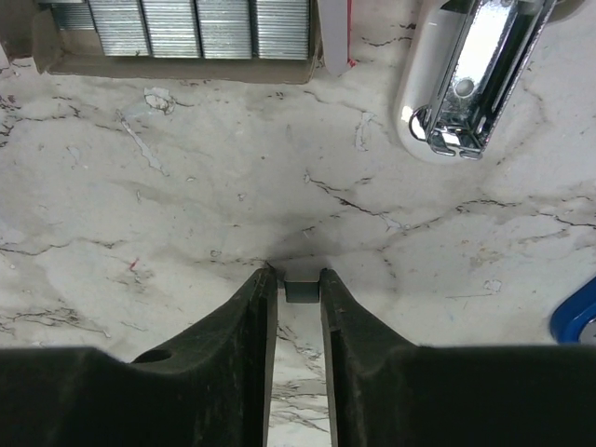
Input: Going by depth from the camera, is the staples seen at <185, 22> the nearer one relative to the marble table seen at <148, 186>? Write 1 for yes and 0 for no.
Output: 1
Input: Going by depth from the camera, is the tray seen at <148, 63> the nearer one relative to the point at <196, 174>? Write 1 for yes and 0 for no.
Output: 1
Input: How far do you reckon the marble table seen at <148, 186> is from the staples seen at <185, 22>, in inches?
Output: approximately 2.2 inches
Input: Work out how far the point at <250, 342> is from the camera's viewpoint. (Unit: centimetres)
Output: approximately 9.2 centimetres
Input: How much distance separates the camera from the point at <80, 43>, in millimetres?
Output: approximately 103 millimetres
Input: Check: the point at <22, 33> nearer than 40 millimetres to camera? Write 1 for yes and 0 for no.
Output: 0
